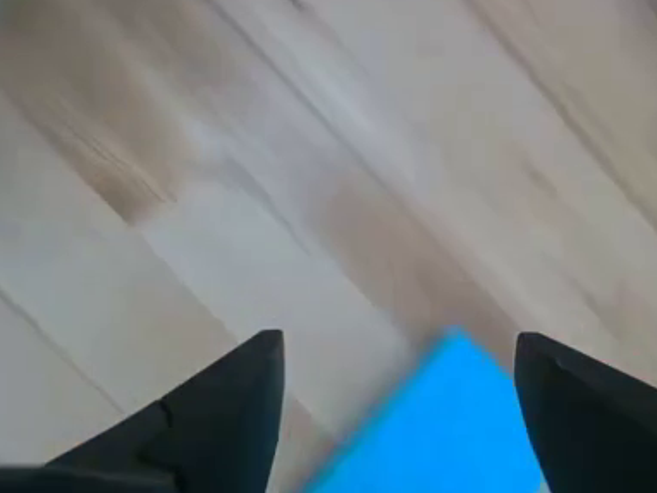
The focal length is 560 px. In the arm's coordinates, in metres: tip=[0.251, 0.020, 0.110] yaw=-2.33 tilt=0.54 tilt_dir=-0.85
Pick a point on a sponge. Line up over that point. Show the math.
Sponge: at (425, 461)
Going straight down, the gripper lands at: (362, 353)
Error right in the image ~ 0.024 m
Error up in the image ~ -0.038 m
Image right, in the arm's axes = (cos(yaw), sin(yaw)) = (cos(-2.33), sin(-2.33)) = (-0.688, -0.725)
Image up, in the arm's axes = (-sin(yaw), cos(yaw)) = (0.725, -0.688)
Move = error right * image right + error up * image up = 0.024 * (-0.688, -0.725) + (-0.038) * (0.725, -0.688) = (-0.044, 0.009) m
New position = tip + move = (0.251, 0.020) + (-0.044, 0.009) = (0.207, 0.029) m
Distance to move = sqrt((-0.044)**2 + 0.009**2) = 0.045 m
Lined up already (within 0.02 m)? 0.045 >= 0.02, so no
